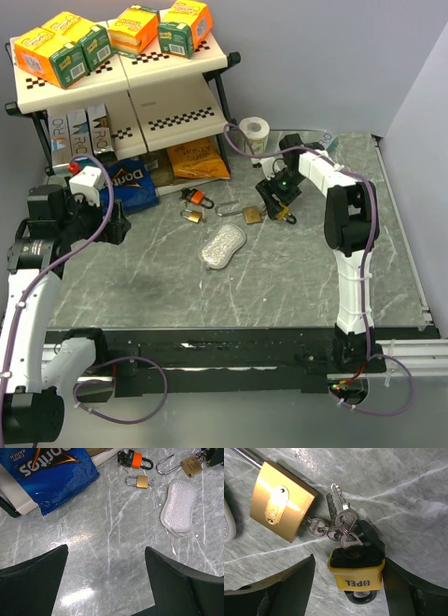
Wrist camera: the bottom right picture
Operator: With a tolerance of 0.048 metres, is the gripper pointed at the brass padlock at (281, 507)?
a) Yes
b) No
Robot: b) No
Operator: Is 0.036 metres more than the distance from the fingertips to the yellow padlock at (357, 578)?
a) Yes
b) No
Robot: a) Yes
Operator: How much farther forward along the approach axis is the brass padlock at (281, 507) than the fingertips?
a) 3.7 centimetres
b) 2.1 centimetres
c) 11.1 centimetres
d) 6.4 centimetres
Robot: b) 2.1 centimetres
